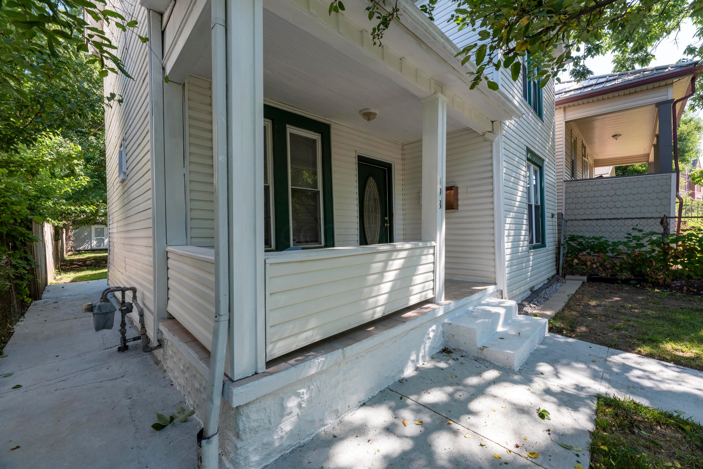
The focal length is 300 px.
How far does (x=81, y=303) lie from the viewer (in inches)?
213

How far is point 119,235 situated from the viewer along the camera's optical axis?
5211mm

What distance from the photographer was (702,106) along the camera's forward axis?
9.23m

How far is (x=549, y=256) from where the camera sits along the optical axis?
7.09 meters

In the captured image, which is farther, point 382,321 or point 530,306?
point 530,306

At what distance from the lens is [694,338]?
356cm

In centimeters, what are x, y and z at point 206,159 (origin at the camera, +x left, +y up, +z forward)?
(142, 74, 298)

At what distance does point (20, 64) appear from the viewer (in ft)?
6.87

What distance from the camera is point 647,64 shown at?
6.57m

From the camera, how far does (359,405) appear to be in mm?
2328

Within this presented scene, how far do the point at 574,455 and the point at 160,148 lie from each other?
3.80m

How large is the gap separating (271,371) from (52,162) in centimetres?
463

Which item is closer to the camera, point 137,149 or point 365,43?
point 365,43

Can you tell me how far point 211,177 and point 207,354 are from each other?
174 cm

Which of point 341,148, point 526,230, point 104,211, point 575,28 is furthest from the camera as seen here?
point 104,211

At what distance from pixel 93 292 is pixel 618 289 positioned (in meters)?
10.8

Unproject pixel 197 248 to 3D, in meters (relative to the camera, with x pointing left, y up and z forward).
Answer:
(1.26, -0.12, 2.50)

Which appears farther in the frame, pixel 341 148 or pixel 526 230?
pixel 526 230

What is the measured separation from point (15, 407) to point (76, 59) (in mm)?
5987

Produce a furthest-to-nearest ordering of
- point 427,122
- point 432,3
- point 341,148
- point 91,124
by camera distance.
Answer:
point 91,124 → point 341,148 → point 427,122 → point 432,3

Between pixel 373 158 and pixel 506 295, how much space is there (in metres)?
3.01

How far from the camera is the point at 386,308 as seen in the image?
2750 mm

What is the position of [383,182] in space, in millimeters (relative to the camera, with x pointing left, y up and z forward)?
(-554, 917, 5352)
